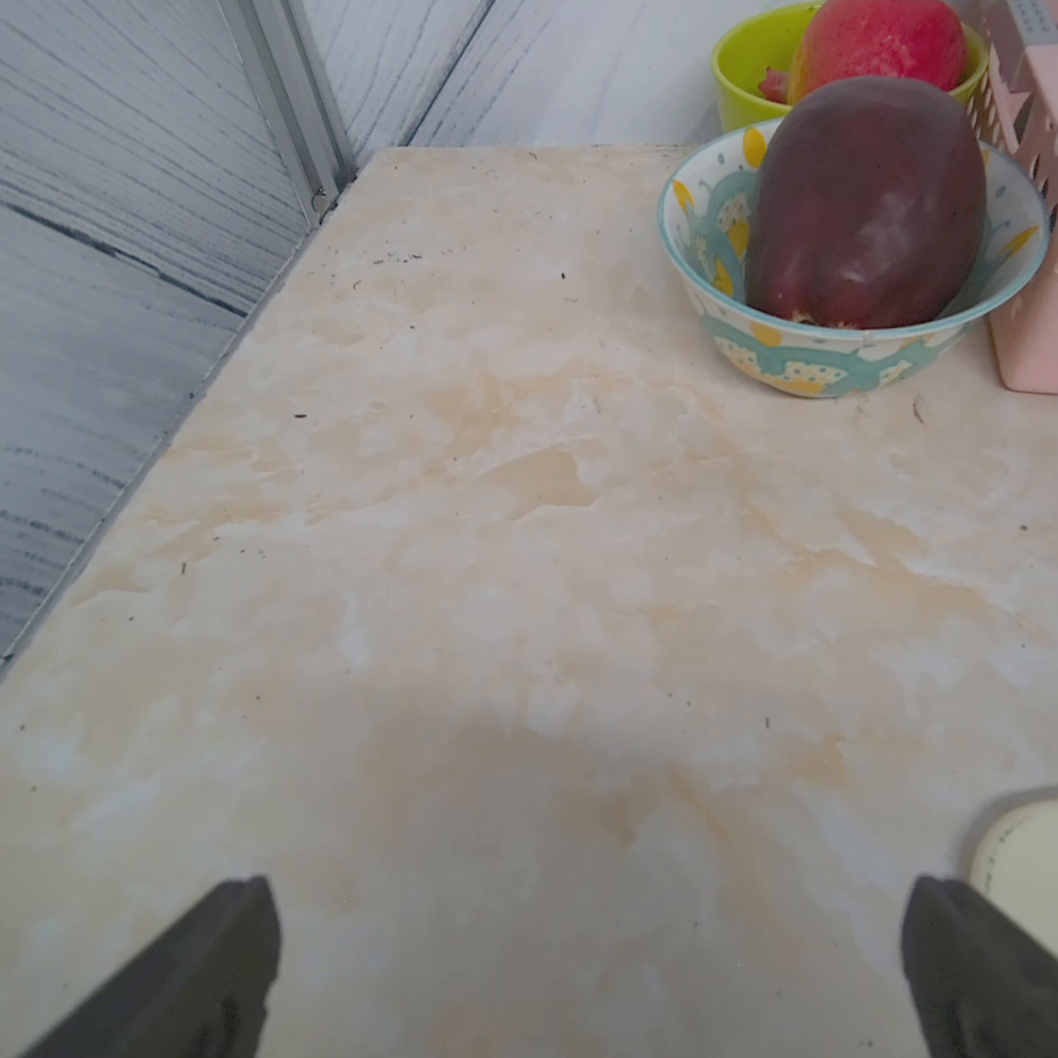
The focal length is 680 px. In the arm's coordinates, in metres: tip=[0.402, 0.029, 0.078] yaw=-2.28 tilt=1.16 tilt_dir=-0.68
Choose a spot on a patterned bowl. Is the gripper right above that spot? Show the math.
Patterned bowl: at (833, 358)
Going straight down, the gripper lands at: (582, 955)
Error right in the picture: about 0.079 m
Error up in the picture: about 0.135 m
Picture right, in the arm's axes = (cos(yaw), sin(yaw)) = (cos(-2.28), sin(-2.28)) = (-0.651, -0.759)
Picture up, in the arm's axes = (-sin(yaw), cos(yaw)) = (0.759, -0.651)
Move = error right * picture right + error up * picture up = 0.079 * (-0.651, -0.759) + 0.135 * (0.759, -0.651) = (0.051, -0.148) m
Target = tip + move = (0.402, 0.029) + (0.051, -0.148) = (0.453, -0.119) m
Length of the move = sqrt(0.051^2 + (-0.148)^2) = 0.157 m
Lined up (within 0.02 m)? 0.157 >= 0.02, so no
